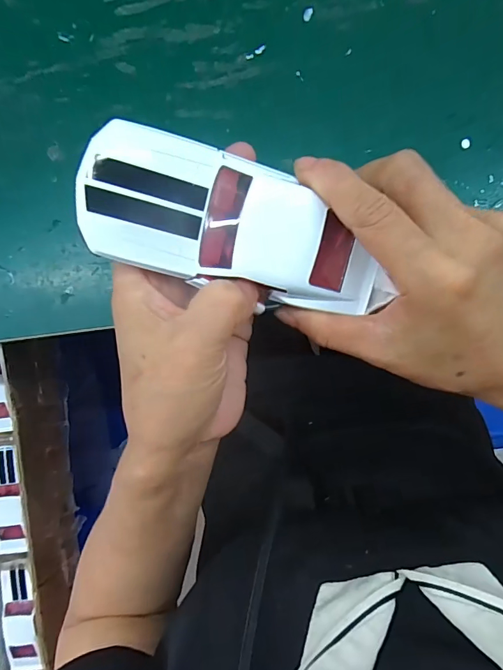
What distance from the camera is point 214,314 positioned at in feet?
0.48

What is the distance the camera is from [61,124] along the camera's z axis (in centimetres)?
29.2

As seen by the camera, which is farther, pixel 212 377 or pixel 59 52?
pixel 59 52

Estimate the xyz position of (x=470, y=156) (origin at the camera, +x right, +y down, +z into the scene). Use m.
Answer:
(0.149, -0.122, 0.269)

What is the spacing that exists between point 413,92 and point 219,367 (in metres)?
0.25

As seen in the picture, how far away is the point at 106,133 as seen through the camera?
143 mm

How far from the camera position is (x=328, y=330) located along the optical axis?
0.596 ft

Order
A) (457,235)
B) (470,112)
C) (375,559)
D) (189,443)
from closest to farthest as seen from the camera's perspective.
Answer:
1. (457,235)
2. (189,443)
3. (375,559)
4. (470,112)

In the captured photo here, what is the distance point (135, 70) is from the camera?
287 millimetres

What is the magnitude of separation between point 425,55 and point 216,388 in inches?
10.85

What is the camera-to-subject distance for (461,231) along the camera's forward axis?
14.3 centimetres

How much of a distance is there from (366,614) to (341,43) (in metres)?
0.34

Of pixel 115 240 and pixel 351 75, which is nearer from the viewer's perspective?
pixel 115 240

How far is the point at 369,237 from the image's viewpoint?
5.89 inches

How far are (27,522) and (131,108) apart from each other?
1.519ft

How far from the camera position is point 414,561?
0.654 ft

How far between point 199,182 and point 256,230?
0.093 feet

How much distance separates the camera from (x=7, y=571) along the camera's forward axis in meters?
0.49

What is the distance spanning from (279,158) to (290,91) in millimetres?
48

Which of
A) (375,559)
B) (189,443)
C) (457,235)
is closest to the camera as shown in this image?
(457,235)

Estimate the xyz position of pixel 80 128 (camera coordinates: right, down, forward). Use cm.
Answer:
(-12.5, -15.1, 28.9)

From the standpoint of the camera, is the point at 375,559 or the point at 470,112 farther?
the point at 470,112

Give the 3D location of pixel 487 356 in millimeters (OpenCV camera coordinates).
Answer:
(94, 8, 157)
